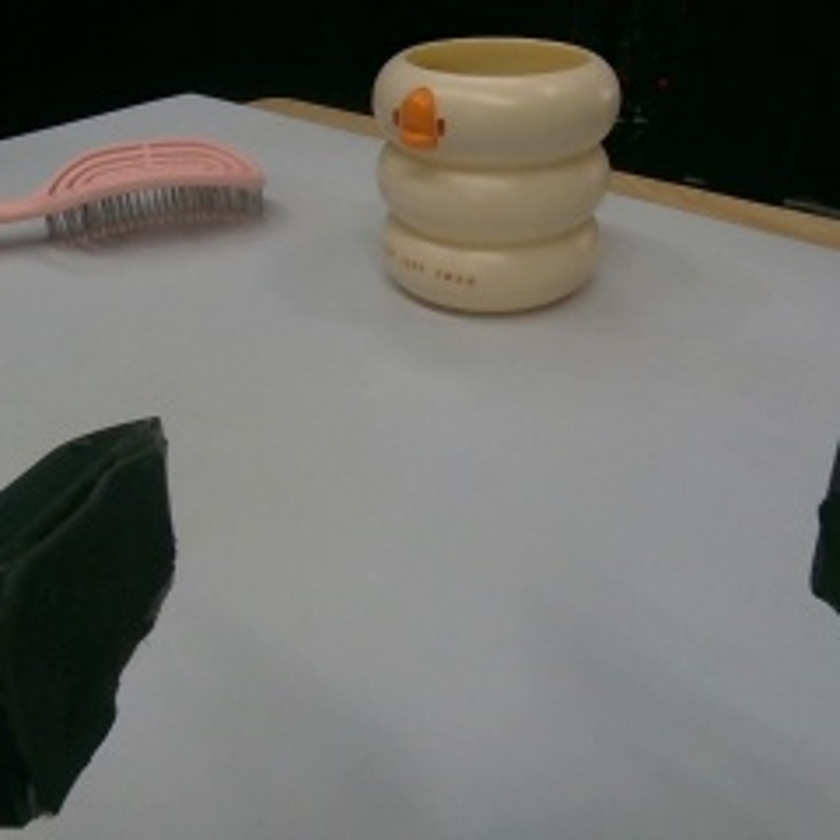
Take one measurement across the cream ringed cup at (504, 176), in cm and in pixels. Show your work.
Real size ≈ 9.5 cm
Opposite edges: (379, 176), (607, 176)
Size in the image = 607 − 379 = 228 px
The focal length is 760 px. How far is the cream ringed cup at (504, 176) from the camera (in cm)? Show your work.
Depth = focal length × real size ÷ size in the image = 760 × 9.5 ÷ 228 = 31.7 cm
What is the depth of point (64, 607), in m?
0.07
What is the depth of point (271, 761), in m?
0.17
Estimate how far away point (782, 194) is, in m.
1.69
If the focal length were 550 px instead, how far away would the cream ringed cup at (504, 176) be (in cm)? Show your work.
Depth = focal length × real size ÷ size in the image = 550 × 9.5 ÷ 228 = 22.9 cm
